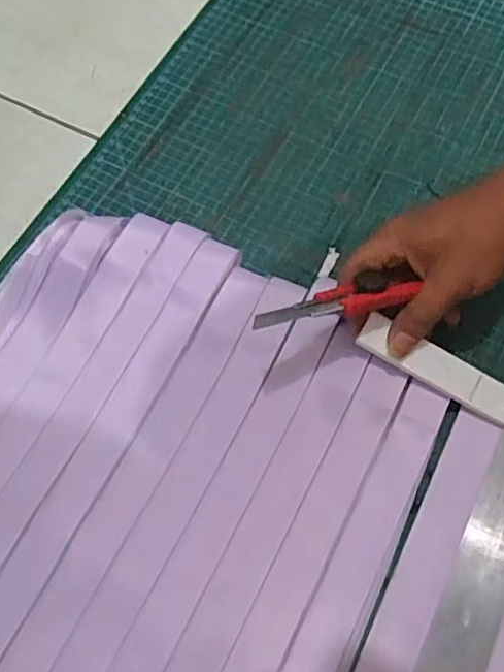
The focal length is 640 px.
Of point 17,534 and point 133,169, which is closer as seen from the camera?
point 17,534

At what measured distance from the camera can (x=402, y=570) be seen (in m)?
0.417

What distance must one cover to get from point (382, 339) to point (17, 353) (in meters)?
0.260

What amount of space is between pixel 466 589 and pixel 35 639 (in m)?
0.267

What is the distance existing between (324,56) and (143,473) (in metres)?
0.395

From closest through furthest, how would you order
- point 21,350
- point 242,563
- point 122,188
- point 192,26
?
point 242,563 → point 21,350 → point 122,188 → point 192,26

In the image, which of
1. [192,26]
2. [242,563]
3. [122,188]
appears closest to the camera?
[242,563]

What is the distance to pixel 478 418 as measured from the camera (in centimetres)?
43.8

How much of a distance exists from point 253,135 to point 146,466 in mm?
286

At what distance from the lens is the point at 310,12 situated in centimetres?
58.3

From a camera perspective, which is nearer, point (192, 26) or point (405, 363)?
point (405, 363)

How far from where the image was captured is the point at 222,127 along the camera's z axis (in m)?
0.544

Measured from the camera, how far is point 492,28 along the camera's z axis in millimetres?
561

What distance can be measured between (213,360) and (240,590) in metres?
0.151

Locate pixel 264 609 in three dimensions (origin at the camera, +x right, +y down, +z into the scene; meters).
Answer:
(0.008, 0.169, 0.415)

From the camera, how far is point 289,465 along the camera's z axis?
445 mm

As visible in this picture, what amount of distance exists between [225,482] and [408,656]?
0.152m

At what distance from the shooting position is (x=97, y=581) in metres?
0.428

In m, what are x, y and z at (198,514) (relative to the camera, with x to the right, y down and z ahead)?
(-0.035, 0.117, 0.437)

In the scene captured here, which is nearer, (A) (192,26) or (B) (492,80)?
(B) (492,80)

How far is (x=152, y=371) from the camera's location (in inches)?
18.26

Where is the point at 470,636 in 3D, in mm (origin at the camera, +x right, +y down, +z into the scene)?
(132, 179, 397)

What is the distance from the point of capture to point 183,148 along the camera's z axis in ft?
1.781
